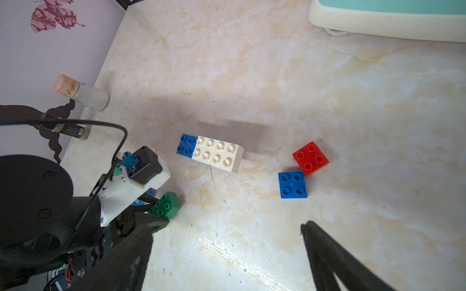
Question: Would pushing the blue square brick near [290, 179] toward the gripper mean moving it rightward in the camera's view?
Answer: No

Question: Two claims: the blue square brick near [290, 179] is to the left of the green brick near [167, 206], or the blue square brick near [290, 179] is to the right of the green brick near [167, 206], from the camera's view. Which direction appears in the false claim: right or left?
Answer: Left

